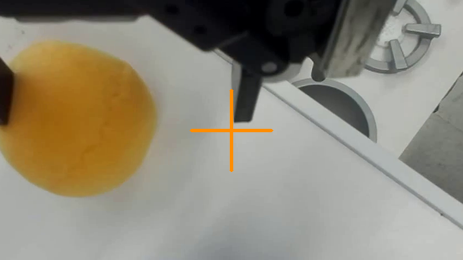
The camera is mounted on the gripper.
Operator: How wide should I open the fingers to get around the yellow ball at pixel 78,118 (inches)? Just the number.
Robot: 2.3
